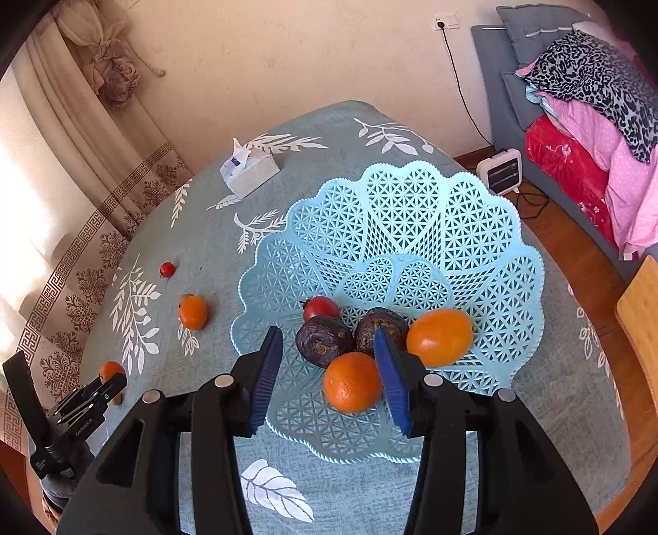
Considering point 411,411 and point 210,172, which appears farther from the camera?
point 210,172

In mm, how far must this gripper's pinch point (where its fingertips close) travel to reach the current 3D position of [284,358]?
67

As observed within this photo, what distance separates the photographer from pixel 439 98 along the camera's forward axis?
102.3cm

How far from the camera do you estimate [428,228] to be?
7.90 inches

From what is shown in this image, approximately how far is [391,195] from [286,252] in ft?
0.35

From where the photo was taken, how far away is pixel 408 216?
0.692 feet

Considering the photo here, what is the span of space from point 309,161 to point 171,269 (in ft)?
1.00

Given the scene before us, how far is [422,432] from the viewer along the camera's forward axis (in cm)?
6.2

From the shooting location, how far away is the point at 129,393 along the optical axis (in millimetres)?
255

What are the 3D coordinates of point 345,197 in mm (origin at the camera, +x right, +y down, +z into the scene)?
(18, -67, 227)

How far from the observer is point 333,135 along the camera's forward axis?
0.44 m

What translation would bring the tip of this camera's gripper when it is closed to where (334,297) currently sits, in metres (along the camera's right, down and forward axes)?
(0.007, -0.012, 0.093)

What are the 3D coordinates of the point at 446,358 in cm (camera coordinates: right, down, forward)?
(7.1, 5.2, 13.1)

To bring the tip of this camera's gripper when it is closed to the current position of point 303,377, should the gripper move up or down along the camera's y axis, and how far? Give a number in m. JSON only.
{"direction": "down", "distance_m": 0.041}

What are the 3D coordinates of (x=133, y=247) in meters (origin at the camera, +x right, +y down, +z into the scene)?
(-0.557, -0.066, 0.577)

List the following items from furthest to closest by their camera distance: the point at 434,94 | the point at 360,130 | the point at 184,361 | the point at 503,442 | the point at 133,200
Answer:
the point at 434,94 → the point at 133,200 → the point at 360,130 → the point at 184,361 → the point at 503,442

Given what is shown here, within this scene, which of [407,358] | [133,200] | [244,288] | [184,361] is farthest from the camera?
[133,200]

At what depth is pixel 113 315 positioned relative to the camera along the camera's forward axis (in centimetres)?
40.0

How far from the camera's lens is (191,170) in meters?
1.13

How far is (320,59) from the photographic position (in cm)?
85.1

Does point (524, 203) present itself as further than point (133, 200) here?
Yes

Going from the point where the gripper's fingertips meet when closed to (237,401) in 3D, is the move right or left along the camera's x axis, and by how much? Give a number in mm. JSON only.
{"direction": "left", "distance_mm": 30}

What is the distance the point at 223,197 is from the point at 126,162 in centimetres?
63.9

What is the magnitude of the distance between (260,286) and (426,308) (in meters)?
0.14

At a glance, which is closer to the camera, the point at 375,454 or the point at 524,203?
the point at 375,454

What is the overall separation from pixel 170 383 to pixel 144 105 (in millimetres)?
1322

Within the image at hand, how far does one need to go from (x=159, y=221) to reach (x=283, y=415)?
2.161 ft
